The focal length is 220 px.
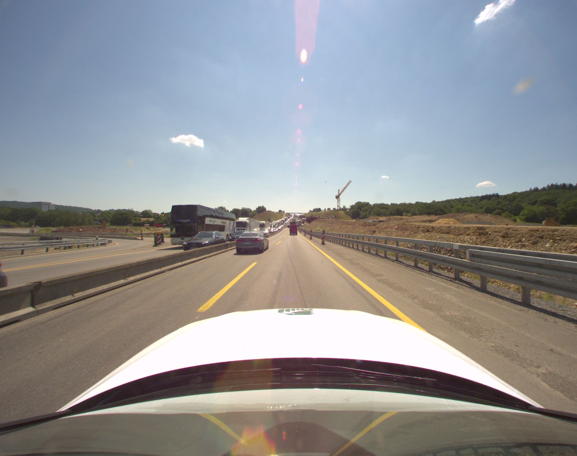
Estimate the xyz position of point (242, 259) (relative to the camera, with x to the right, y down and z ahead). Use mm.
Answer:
(-2659, 1711, 11583)

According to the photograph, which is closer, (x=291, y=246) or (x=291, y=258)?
(x=291, y=258)

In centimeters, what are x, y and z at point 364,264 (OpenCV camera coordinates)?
(313, 162, 940)

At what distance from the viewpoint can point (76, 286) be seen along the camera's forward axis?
4717 mm

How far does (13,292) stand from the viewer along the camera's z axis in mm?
3627

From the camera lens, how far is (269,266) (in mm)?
8890

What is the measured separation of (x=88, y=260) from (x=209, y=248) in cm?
670

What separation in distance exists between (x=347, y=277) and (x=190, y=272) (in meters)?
5.53

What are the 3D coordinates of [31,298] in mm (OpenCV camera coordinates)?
(-4731, 1277, 3912)

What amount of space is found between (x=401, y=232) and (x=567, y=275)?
22094mm

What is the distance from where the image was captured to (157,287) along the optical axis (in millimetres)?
5851

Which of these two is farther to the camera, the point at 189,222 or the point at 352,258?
the point at 189,222

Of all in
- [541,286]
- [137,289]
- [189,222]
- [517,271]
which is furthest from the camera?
[189,222]

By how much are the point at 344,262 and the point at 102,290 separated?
845 cm

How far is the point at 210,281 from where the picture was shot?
6439mm

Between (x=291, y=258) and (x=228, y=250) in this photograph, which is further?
(x=228, y=250)

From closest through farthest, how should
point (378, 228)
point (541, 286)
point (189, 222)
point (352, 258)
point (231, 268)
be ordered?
point (541, 286), point (231, 268), point (352, 258), point (189, 222), point (378, 228)

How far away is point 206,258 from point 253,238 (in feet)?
9.41

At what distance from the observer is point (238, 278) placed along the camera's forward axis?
6.79 metres

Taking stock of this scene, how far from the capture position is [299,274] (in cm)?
728

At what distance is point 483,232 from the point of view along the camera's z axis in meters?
14.3

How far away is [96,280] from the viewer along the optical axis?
522 centimetres

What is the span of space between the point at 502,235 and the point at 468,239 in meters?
2.06
